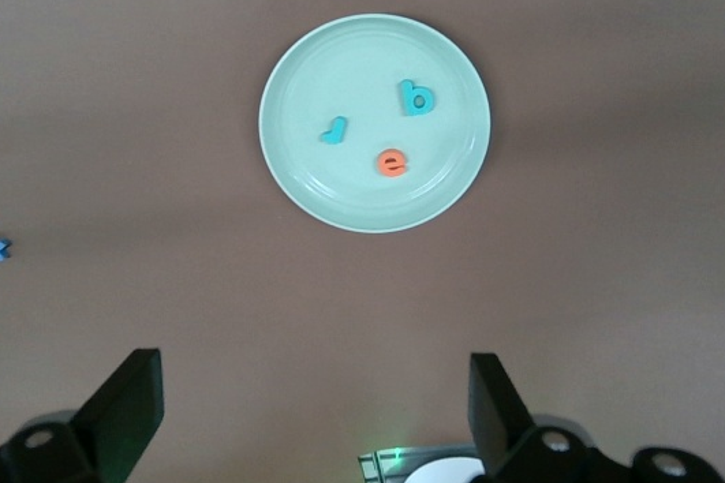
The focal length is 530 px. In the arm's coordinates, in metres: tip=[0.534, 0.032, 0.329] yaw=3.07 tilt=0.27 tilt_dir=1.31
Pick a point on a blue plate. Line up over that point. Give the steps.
Blue plate: pixel (374, 122)
Going straight down, the gripper lands at: (359, 101)
Error right in the image ≈ 0.013 m
Error up in the image ≈ -0.018 m
Image right, in the arm's axes = (cos(yaw), sin(yaw)) = (cos(3.07), sin(3.07)) = (-0.997, 0.072)
Image up, in the arm's axes = (-sin(yaw), cos(yaw)) = (-0.072, -0.997)
Move = error right × image right + error up × image up = 0.013 × (-0.997, 0.072) + (-0.018) × (-0.072, -0.997) = (-0.012, 0.019) m
Goal = tip + move = (0.534, 0.032) + (-0.012, 0.019) = (0.522, 0.051) m
Length of the move = √((-0.012)² + 0.019²) = 0.022 m
Lined up before the move (within 0.02 m)? 0.022 ≥ 0.02, so no
